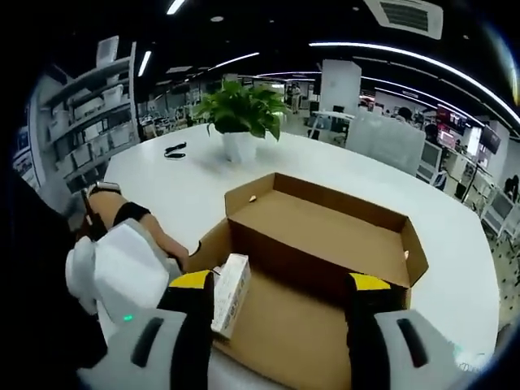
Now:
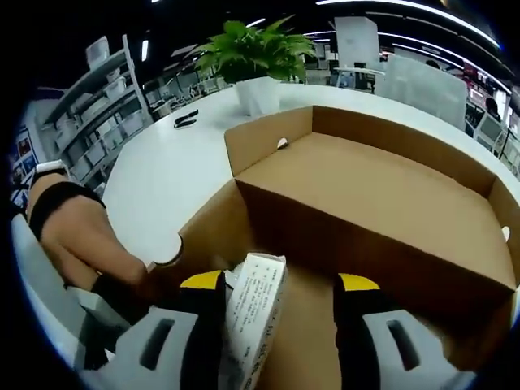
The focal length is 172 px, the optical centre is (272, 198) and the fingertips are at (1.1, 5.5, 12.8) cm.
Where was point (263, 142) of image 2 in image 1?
[243, 199]
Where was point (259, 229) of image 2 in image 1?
[237, 244]
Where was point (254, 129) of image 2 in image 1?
[240, 192]
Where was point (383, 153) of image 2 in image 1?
[316, 207]
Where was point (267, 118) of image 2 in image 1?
[247, 185]
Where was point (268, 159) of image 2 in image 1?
[245, 208]
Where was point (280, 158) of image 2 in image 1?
[252, 208]
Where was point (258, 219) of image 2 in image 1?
[237, 240]
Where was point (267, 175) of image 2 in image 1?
[246, 218]
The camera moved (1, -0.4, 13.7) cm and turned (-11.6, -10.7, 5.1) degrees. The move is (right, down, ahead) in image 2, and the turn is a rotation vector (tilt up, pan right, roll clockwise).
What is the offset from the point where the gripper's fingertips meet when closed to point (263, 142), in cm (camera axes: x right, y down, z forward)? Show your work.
In image 1: (243, 199)
Lens distortion: too large to triangulate
Depth ≈ 15.4 cm
Right of the camera ≈ -0.8 cm
Down from the camera ≈ -5.2 cm
From the fingertips = (right, down, depth) - fingertips = (-0.8, -5.2, 15.4) - (1.1, 5.5, 12.8) = (-1.9, -10.7, 2.6) cm
Would the fingertips close on that exact spot? no
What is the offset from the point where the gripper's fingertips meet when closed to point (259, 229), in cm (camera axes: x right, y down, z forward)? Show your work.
In image 1: (237, 244)
Lens distortion: too large to triangulate
Depth ≈ 16.4 cm
Right of the camera = (x - centre x) * depth / focal length = (259 - 272) * 16.4 / 172 = -1.2 cm
Down from the camera = (y - centre y) * depth / focal length = (229 - 198) * 16.4 / 172 = 3.0 cm
From the fingertips = (right, down, depth) - fingertips = (-1.2, 3.0, 16.4) - (1.1, 5.5, 12.8) = (-2.3, -2.5, 3.6) cm
Would the fingertips close on that exact spot? no
